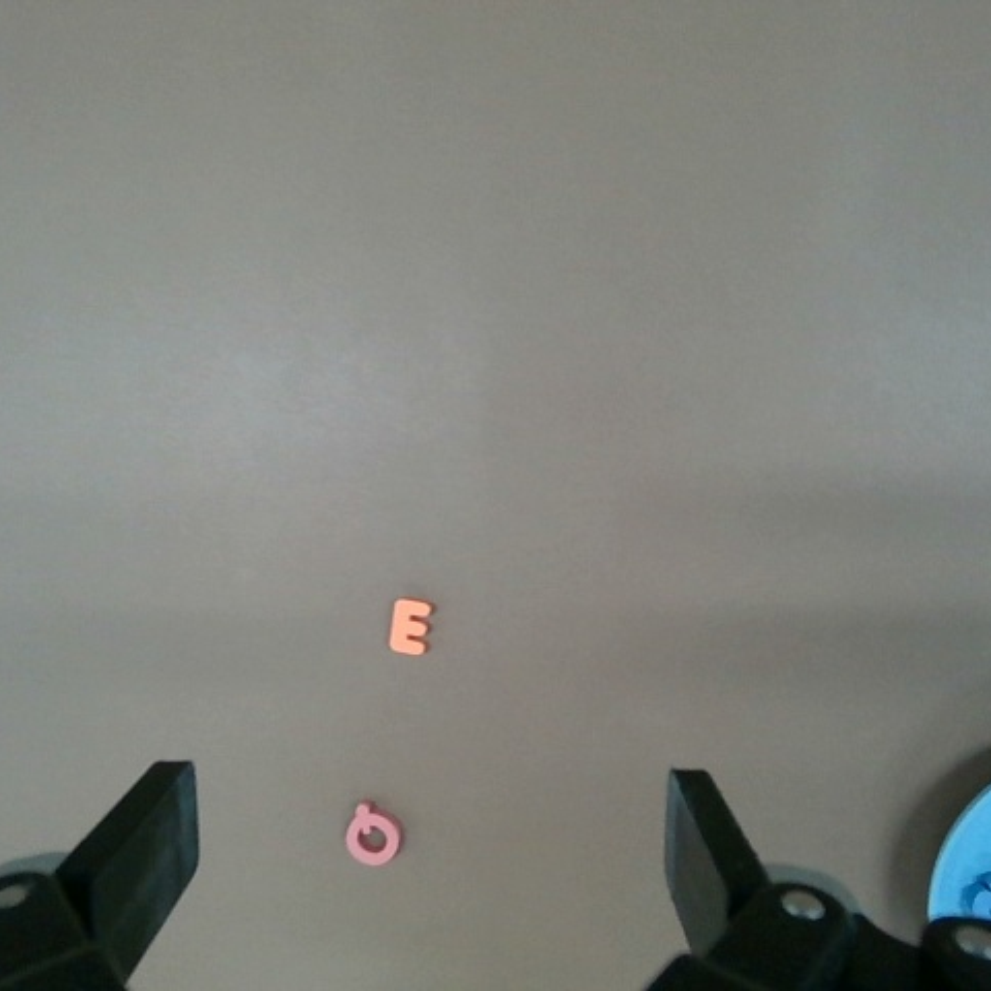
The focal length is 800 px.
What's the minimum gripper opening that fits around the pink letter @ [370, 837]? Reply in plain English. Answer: Width-wise, the pink letter @ [370, 837] comes in at 1.4 in.
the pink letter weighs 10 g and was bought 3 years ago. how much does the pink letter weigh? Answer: the pink letter weighs 10 g.
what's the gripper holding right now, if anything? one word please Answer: nothing
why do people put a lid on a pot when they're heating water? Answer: the lid keeps heat and steam in, so the water boils faster.
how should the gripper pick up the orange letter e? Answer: line the fingers up on either side of it, come down low to the surface and pinch it gently, since it's small and flat.
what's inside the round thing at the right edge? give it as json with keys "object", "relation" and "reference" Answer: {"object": "small blue piece", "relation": "in", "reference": "round blue dish"}
